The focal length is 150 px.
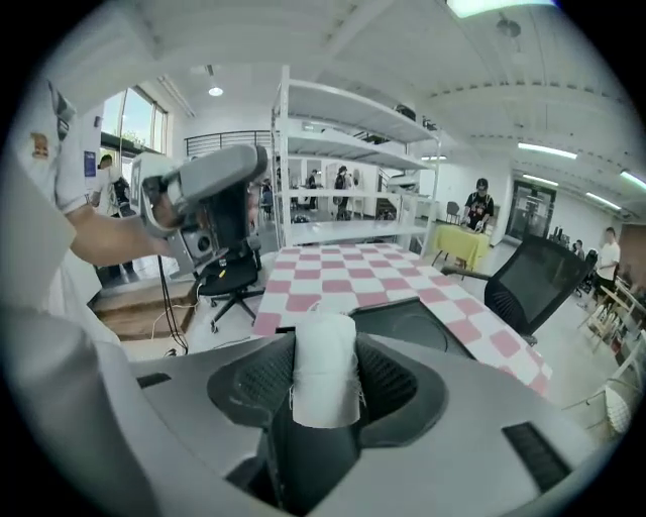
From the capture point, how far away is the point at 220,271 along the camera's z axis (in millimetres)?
1026

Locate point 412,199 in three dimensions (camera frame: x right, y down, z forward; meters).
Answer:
(1.019, -0.701, 1.581)

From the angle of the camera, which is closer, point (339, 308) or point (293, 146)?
point (339, 308)

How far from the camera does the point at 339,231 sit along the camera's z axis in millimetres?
1377

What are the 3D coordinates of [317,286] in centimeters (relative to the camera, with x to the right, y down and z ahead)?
(-2.1, 7.1, 39.3)

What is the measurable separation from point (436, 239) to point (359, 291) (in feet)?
8.16

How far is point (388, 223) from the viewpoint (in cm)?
195.9

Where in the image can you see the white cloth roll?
[325,373]

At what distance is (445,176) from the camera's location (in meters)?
4.04

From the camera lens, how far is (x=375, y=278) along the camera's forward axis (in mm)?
431

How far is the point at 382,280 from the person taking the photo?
0.42 m

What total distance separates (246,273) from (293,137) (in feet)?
3.25

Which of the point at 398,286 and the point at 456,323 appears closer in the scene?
the point at 456,323

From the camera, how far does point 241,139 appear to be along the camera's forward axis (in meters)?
4.46

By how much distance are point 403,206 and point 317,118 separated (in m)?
1.31

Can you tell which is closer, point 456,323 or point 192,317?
point 456,323

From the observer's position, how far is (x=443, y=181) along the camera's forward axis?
13.672 ft

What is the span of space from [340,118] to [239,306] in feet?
6.86
